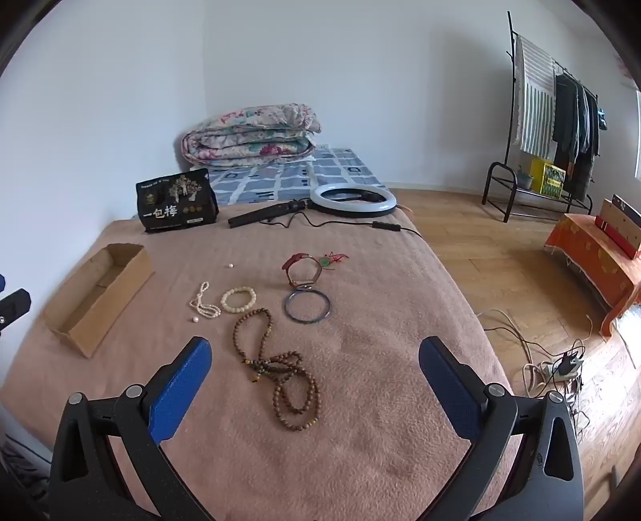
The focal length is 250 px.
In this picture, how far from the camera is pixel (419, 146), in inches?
It's 61.9 in away.
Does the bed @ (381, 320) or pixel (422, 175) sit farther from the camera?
Pixel (422, 175) is the farther one.
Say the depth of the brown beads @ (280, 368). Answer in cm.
Roughly 28.1 cm from the viewpoint.
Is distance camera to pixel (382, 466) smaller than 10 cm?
No.
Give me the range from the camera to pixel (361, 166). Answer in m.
Maybe 1.129 m.
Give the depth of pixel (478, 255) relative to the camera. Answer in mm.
The camera is 1037 mm from pixel (478, 255).
